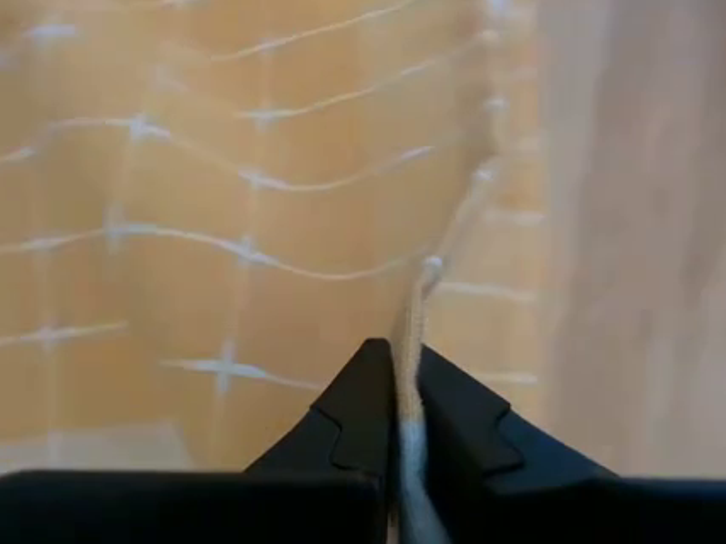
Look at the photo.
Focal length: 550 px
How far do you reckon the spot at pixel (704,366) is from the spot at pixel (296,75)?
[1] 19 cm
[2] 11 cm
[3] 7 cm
[1] 19 cm
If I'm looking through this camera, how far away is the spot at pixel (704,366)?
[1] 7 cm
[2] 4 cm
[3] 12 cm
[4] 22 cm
[4] 22 cm
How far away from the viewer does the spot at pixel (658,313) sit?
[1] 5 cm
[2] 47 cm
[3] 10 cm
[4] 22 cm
[4] 22 cm
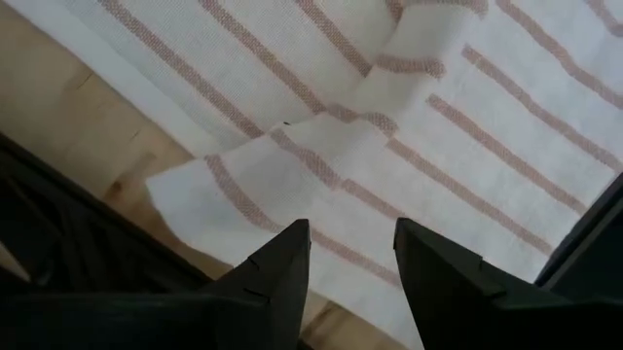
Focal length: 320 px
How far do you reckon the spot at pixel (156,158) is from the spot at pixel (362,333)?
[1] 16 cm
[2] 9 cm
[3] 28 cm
[1] 16 cm
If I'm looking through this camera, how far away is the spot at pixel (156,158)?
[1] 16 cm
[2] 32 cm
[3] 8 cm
[1] 16 cm
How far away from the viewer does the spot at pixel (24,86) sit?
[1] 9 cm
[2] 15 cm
[2] 15 cm
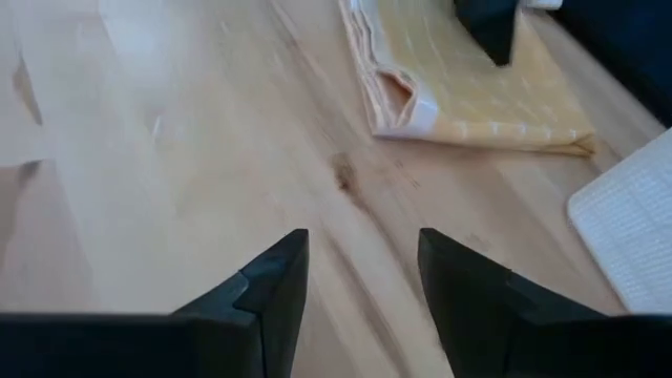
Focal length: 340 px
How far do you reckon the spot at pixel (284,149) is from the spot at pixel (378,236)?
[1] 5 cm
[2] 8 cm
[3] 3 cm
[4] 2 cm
[2] 8 cm
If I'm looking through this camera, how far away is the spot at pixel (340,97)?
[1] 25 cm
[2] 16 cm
[1] 25 cm
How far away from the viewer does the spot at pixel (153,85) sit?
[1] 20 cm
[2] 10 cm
[1] 20 cm
